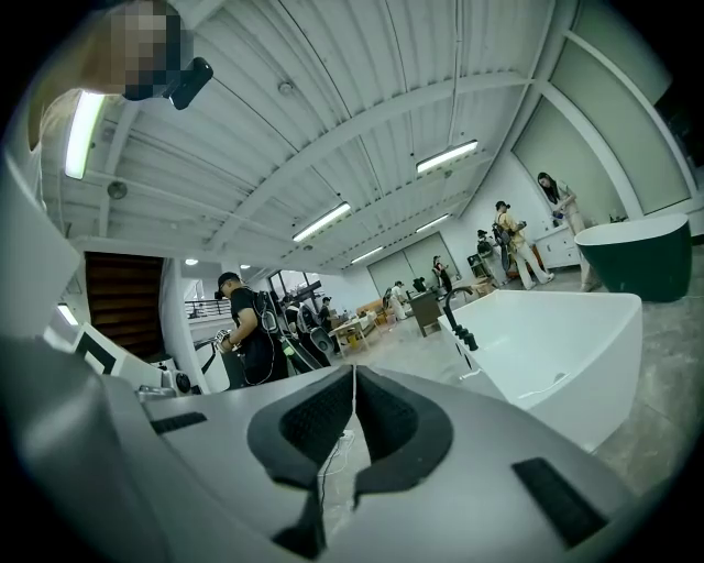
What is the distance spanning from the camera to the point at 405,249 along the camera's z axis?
5.46 metres

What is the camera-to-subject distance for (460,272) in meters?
4.98

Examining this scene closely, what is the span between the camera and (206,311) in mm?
6480

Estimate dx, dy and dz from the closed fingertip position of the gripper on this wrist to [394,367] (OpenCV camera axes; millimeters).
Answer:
(582, 1180, 2129)

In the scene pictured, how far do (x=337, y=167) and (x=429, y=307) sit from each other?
278.5 cm

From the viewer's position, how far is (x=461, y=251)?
16.275 feet

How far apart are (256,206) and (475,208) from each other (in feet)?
19.75

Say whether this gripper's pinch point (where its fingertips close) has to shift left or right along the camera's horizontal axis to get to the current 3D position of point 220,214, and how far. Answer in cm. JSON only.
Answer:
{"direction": "left", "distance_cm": 194.3}

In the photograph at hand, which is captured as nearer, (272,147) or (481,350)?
(481,350)

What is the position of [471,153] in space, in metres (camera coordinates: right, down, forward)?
(2.446, -2.724, 2.540)

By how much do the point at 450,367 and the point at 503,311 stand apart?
81.4cm

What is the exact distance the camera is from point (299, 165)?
168.3 centimetres

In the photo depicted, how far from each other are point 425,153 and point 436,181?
0.80 meters

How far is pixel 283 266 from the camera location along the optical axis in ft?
13.46

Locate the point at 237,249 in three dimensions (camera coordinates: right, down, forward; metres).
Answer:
(-2.337, -0.675, 2.880)

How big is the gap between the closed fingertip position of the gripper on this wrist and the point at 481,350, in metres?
0.88

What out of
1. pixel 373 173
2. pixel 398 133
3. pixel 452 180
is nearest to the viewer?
pixel 398 133

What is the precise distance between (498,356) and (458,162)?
3.93 meters

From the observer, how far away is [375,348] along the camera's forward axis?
12.022ft

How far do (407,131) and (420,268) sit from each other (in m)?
4.17

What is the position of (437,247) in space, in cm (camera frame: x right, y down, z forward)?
(275.5, -117.2, 517.7)

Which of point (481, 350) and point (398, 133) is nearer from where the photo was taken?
point (481, 350)

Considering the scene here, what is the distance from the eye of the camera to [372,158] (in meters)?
2.17

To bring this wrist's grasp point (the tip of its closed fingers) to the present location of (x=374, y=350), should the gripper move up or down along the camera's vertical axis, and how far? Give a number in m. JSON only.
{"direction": "down", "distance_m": 1.423}

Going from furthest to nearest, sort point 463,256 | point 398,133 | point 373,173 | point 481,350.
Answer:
point 463,256
point 373,173
point 398,133
point 481,350

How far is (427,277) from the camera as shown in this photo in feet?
17.35
